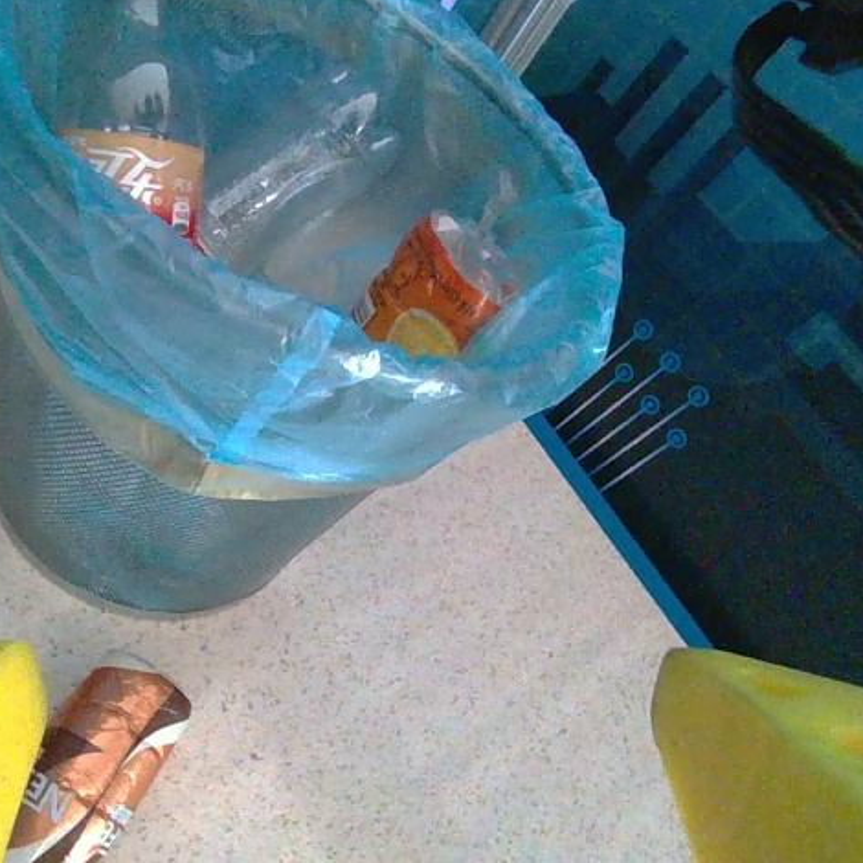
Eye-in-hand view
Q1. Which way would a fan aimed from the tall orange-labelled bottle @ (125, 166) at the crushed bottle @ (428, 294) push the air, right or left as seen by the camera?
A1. Right.

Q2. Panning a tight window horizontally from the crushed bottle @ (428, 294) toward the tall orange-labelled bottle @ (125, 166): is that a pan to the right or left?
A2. Left.

